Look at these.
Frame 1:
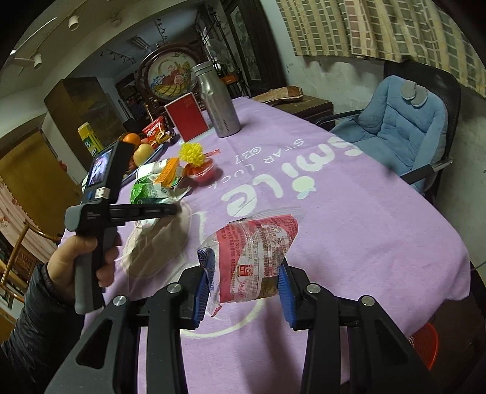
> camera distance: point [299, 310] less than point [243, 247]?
yes
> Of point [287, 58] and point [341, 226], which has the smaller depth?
point [341, 226]
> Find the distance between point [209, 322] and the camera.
16 centimeters
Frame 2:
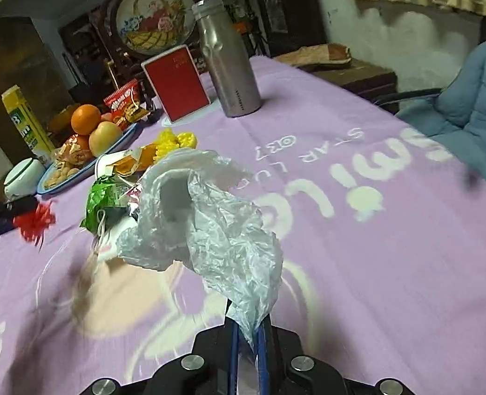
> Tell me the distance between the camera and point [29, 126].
58 centimeters
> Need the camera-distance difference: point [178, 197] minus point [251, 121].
-33 centimeters
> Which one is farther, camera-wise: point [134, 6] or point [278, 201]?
point [134, 6]
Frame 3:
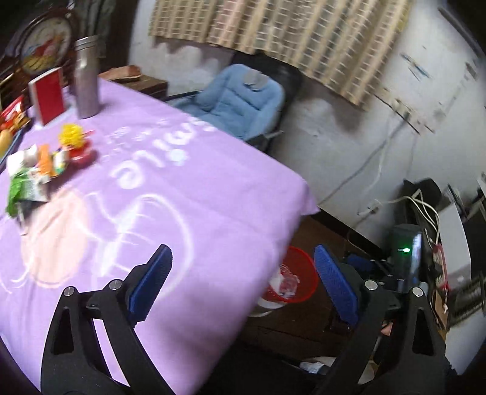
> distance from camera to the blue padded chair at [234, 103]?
82 centimeters
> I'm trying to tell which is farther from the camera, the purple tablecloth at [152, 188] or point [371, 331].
the purple tablecloth at [152, 188]
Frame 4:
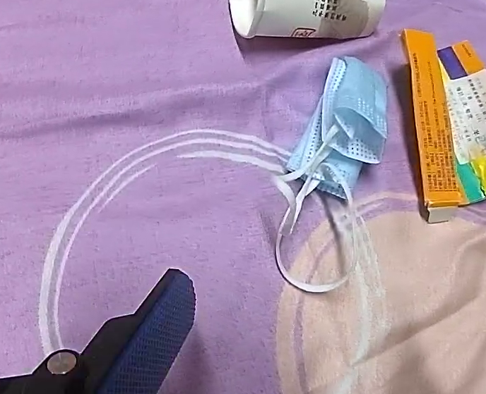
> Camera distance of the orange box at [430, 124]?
20 centimeters
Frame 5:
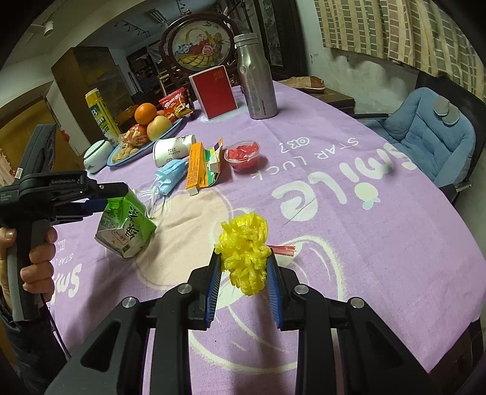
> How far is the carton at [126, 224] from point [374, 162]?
35 centimeters
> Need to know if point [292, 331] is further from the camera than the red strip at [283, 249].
no
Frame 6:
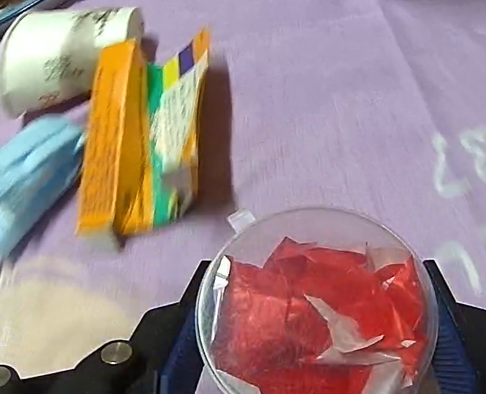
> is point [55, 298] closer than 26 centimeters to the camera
yes
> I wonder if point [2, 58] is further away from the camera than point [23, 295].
yes
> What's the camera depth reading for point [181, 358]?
9 centimeters
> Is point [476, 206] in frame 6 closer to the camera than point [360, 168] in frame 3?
yes
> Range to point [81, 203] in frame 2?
44 centimeters
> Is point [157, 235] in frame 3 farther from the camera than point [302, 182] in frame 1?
no
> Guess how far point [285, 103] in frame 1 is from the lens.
126 centimeters
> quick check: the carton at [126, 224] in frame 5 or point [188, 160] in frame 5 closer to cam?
the carton at [126, 224] in frame 5
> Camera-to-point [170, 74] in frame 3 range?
109 centimeters
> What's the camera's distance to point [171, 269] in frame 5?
20 centimeters
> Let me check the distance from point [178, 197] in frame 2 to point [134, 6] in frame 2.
62 centimeters
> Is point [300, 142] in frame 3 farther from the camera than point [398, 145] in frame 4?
yes
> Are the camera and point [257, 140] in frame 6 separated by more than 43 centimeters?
no
